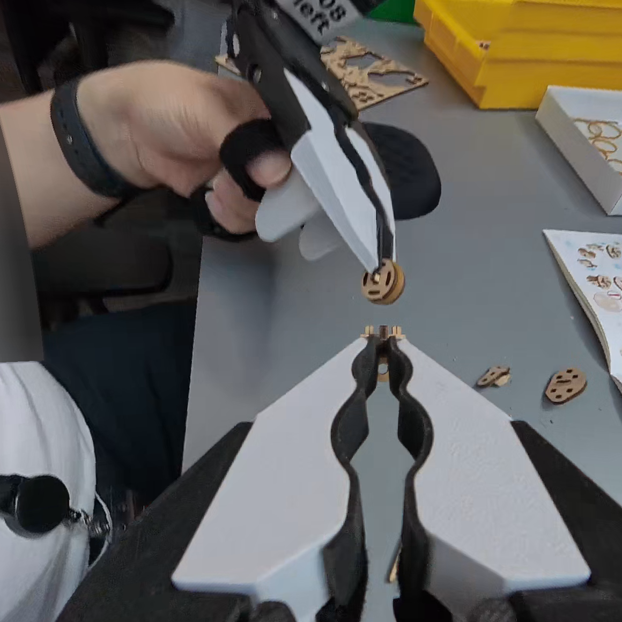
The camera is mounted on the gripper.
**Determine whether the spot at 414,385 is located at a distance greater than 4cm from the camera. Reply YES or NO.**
YES

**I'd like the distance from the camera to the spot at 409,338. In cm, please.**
27.7cm

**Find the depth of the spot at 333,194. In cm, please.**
19.9cm

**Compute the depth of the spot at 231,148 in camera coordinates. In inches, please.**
9.2in

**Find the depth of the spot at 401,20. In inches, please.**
27.8in

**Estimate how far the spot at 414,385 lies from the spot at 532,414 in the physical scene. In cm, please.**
17.7cm

